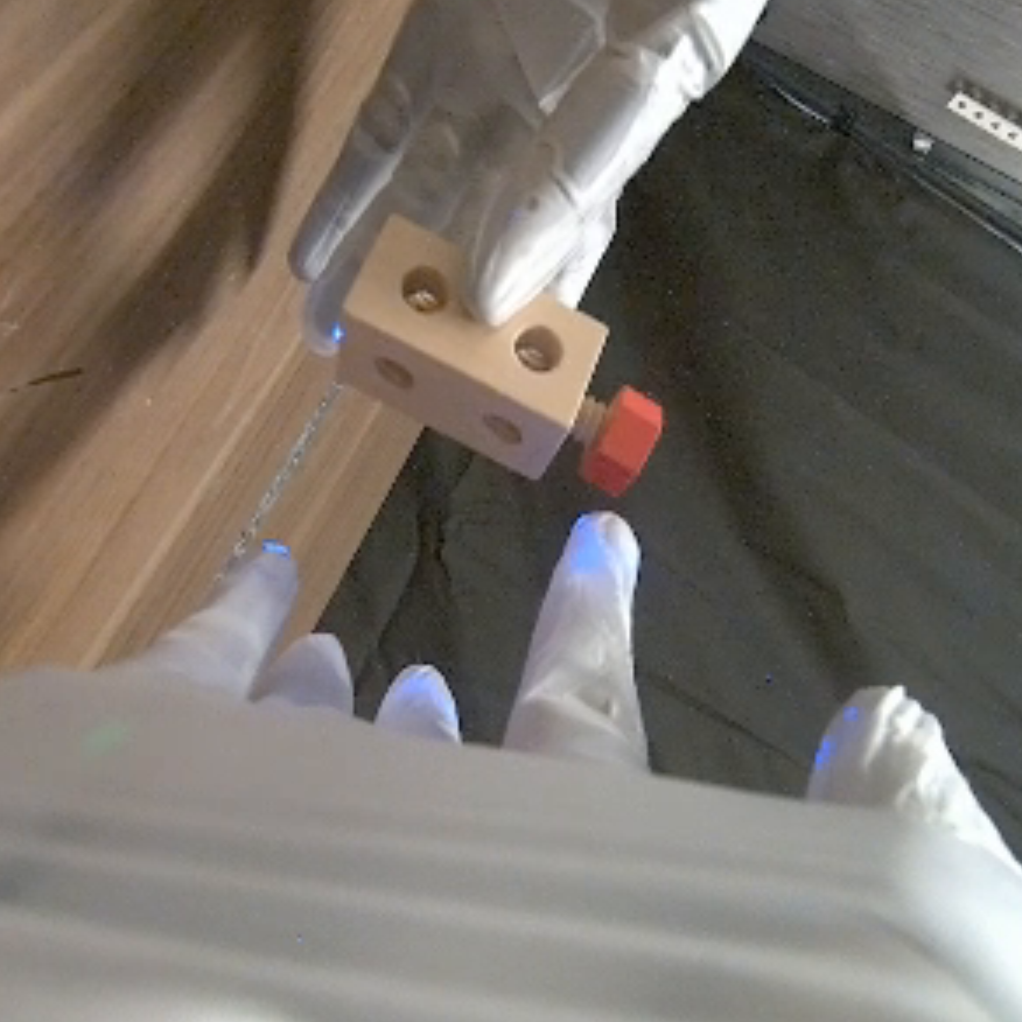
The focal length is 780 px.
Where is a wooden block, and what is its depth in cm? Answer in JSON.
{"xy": [477, 358], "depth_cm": 19.9}
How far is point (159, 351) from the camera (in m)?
0.255
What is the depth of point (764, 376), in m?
0.850
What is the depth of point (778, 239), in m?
0.919
